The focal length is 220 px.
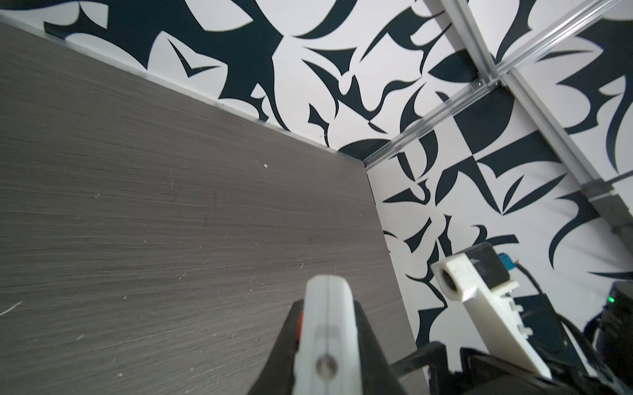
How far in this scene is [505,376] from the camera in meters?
0.148

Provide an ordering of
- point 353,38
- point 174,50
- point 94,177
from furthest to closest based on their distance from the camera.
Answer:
point 353,38, point 174,50, point 94,177

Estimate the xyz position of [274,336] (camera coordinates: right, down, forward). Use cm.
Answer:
(-7.9, 21.8, 34.7)

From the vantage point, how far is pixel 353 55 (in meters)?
0.473

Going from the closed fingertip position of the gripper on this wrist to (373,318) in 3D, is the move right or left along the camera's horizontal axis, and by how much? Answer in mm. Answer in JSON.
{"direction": "right", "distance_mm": 112}

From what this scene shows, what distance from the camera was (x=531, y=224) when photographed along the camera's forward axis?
1.617 ft

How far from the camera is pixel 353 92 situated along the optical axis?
0.557 meters

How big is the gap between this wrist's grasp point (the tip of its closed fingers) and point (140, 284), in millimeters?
291

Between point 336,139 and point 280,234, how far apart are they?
1.205 feet

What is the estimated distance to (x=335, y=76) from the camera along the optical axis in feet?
1.664

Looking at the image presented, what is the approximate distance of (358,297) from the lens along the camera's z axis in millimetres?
504

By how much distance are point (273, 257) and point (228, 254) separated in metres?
0.082

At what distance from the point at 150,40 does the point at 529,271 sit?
84.9cm

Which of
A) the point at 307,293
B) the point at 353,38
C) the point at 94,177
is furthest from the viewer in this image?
the point at 353,38

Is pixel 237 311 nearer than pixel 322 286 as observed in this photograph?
No

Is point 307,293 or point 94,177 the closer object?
point 307,293

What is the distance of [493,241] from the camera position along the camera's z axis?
0.537 meters

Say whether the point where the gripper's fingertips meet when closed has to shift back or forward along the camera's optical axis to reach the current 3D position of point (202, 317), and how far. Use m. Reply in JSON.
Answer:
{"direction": "forward", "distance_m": 0.203}

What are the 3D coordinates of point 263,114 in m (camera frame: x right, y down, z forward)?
(-0.151, -0.173, 0.548)

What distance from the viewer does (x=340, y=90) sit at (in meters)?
0.541

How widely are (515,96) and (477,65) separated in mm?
125

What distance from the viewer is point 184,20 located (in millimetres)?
359

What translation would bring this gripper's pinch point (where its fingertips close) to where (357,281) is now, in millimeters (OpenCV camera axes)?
(80, 155, 428)

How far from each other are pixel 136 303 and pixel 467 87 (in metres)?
0.804

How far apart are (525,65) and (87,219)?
87.7 cm

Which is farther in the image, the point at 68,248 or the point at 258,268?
the point at 258,268

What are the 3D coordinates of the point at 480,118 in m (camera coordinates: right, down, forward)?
(0.420, -0.177, 0.598)
